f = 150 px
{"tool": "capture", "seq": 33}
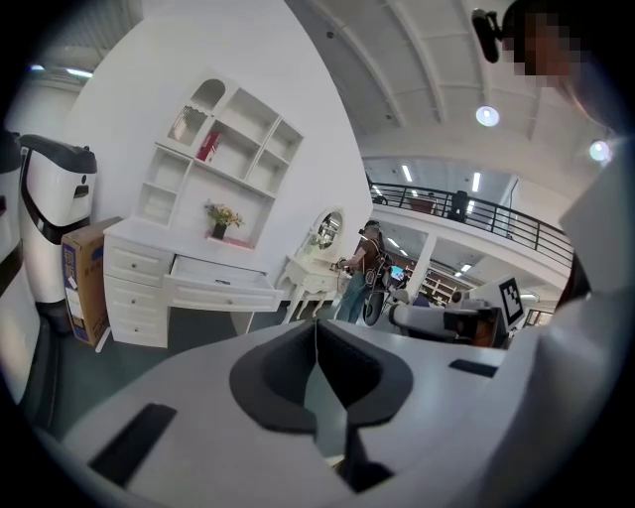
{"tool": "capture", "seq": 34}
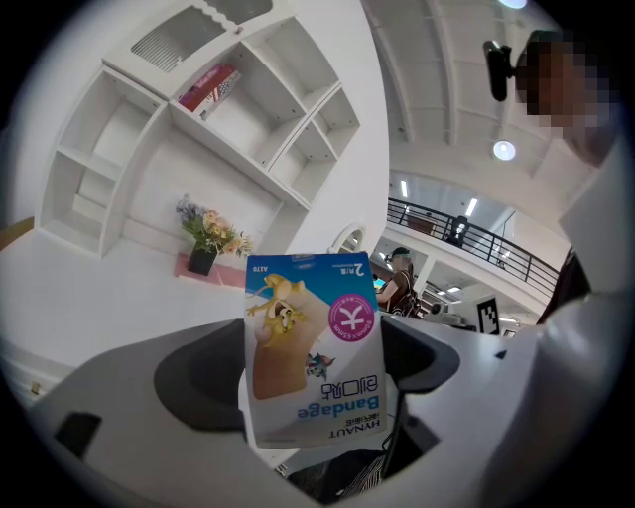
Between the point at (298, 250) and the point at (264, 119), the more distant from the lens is the point at (298, 250).
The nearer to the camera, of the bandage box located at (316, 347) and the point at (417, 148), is the bandage box located at (316, 347).
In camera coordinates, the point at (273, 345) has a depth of 0.3 ft.
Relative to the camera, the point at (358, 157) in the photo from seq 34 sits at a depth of 4.0 ft.
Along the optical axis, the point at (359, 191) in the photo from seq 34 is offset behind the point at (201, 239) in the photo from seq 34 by 3.2 ft.
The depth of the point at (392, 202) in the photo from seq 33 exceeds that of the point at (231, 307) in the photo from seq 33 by 13.0 ft.
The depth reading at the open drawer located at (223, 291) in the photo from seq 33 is 2.0 ft.
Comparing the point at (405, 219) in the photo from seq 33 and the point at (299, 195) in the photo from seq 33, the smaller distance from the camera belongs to the point at (299, 195) in the photo from seq 33.
